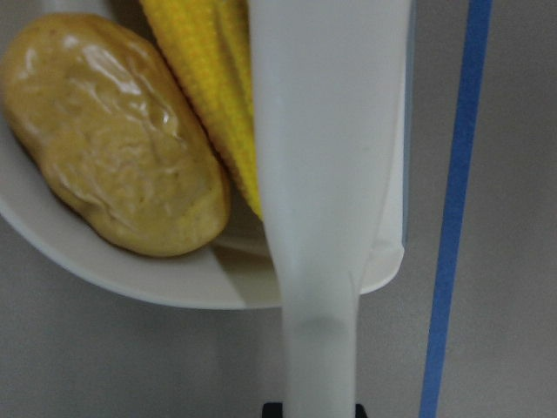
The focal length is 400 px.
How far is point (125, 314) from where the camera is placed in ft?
0.738

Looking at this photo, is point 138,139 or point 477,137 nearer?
point 138,139

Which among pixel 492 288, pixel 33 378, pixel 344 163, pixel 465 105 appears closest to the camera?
pixel 344 163

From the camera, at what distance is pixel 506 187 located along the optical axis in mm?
201

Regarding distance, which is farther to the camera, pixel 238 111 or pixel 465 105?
pixel 465 105

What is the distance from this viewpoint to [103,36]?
0.136 meters

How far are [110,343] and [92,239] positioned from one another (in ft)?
0.341

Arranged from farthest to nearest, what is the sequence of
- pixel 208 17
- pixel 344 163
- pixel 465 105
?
pixel 465 105, pixel 208 17, pixel 344 163

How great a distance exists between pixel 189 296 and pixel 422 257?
12.3cm

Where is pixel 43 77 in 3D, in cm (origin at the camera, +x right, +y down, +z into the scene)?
(-7.9, -4.3, 13.4)

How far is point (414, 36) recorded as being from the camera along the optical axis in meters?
0.181

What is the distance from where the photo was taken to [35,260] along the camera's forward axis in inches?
8.50

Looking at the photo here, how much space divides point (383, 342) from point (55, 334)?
18.7cm

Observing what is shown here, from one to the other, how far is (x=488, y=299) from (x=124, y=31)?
21.7 centimetres

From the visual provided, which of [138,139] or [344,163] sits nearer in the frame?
[344,163]

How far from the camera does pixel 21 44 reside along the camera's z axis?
132 millimetres

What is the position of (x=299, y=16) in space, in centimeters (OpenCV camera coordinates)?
(0.5, -5.0, 10.6)

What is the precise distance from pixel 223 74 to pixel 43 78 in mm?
60

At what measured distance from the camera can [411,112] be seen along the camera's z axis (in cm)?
19.1

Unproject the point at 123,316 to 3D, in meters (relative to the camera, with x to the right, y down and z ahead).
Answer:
(-0.087, 0.061, 0.225)

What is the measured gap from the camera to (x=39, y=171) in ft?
0.486

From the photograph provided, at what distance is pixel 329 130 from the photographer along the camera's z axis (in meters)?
0.112

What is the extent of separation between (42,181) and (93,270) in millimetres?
38
